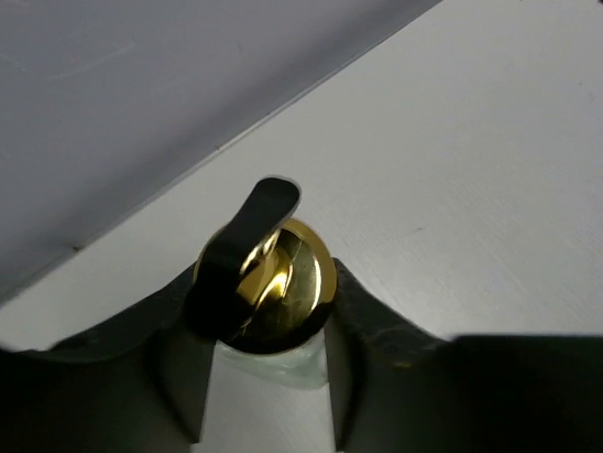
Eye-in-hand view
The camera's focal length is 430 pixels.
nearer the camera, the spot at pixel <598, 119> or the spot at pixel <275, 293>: spot at pixel <275, 293>
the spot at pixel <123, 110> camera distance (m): 0.327
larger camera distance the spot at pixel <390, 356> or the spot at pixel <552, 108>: spot at pixel <552, 108>
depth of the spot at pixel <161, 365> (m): 0.081
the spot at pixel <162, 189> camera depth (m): 0.414
